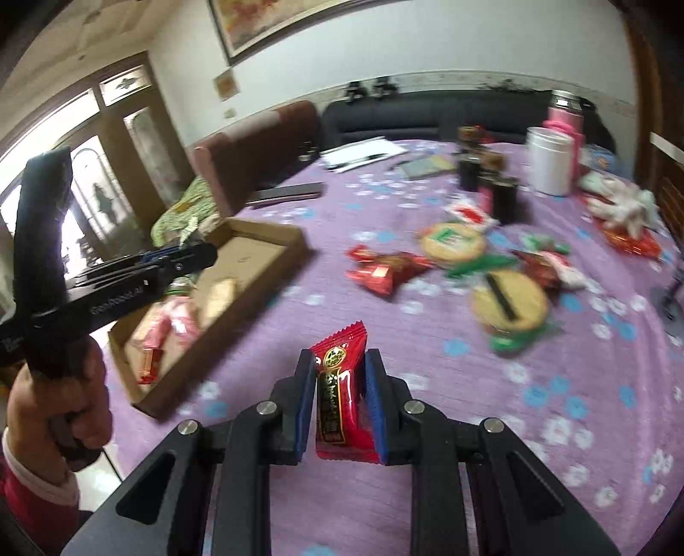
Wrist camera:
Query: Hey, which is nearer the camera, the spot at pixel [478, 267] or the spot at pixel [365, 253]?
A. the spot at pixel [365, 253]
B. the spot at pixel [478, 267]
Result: B
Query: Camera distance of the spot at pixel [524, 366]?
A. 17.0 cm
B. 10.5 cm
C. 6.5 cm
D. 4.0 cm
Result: A
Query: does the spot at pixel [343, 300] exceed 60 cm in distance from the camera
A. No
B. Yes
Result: A
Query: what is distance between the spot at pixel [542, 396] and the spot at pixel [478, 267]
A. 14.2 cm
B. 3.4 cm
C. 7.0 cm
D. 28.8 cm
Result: A
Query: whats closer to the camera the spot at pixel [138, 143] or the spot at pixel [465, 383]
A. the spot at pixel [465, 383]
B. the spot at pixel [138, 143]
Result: A
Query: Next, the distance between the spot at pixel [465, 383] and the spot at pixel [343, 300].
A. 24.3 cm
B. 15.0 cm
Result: B
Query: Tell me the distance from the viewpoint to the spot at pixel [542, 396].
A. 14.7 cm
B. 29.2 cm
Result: A
